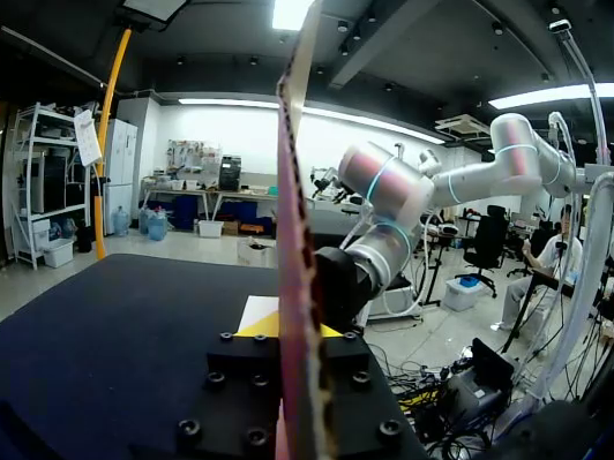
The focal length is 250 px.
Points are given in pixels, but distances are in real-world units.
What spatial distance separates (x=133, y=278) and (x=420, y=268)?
3.153 m

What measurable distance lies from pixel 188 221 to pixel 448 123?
217.05 inches

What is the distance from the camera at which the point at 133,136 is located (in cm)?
341.0

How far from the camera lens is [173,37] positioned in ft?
8.513

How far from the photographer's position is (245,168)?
458.0 cm

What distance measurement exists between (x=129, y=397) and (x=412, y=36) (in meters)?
4.033

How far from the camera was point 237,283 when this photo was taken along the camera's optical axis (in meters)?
0.580

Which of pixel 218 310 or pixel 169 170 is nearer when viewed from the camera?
pixel 218 310

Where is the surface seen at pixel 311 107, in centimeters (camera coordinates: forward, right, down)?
(449.3, 11.3, -247.0)

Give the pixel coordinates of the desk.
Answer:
(91,336)

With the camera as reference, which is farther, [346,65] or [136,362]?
[346,65]

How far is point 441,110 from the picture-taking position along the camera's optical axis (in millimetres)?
4455

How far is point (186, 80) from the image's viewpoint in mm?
3701

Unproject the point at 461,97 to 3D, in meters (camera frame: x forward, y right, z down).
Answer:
(3.776, 3.281, -2.713)

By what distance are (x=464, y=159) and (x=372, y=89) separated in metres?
3.030

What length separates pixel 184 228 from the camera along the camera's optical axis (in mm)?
4072

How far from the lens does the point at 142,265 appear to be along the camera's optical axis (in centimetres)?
56.7

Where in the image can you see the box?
(293,183)
